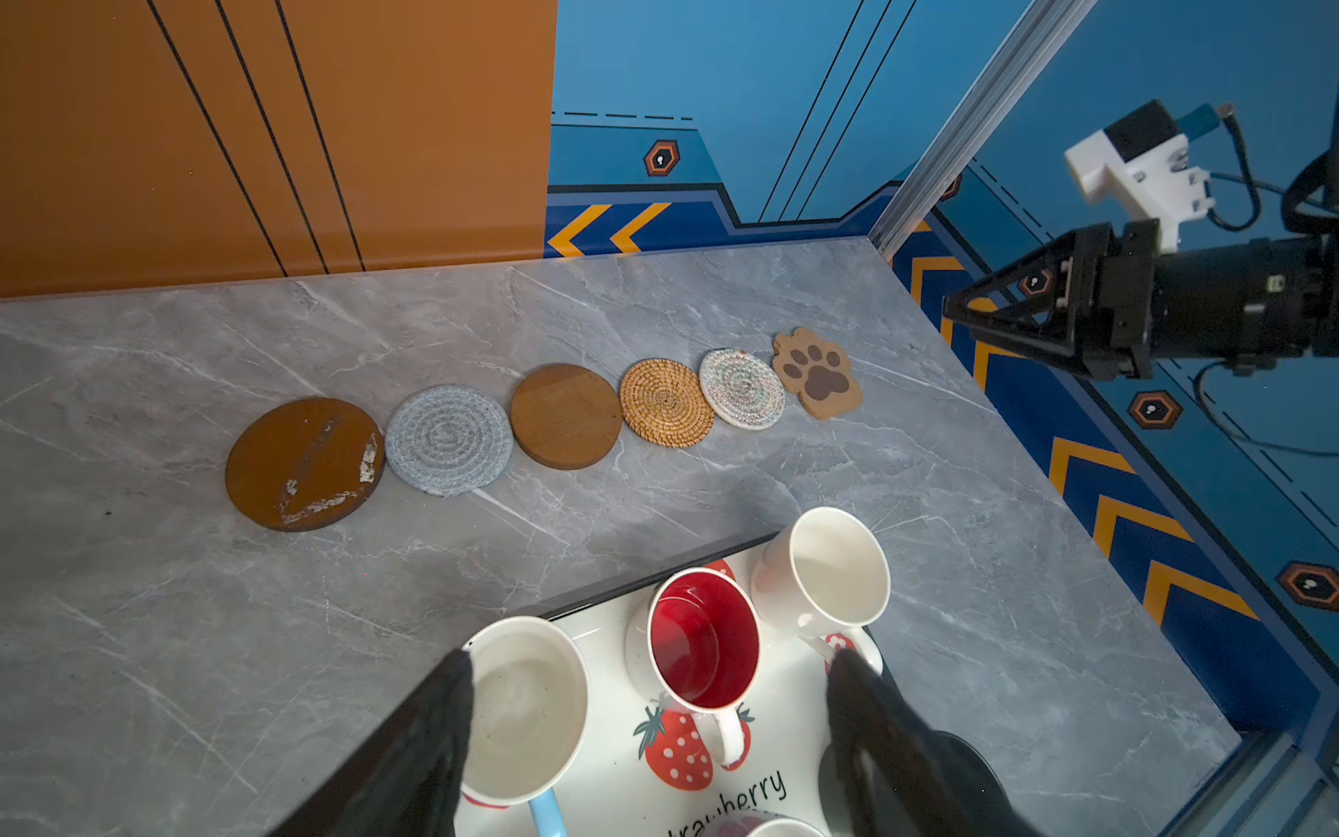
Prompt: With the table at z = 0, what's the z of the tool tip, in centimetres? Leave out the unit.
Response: 31.1

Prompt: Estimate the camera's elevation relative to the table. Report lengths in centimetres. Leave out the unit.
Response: 41.4

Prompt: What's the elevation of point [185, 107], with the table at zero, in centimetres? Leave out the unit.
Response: 14.5

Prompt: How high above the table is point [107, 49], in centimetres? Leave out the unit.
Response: 18.1

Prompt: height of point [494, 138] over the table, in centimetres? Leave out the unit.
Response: 12.7

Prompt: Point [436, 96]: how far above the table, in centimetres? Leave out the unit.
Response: 16.2

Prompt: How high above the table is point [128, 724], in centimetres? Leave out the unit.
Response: 0.0

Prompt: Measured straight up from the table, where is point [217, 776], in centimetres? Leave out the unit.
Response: 0.0

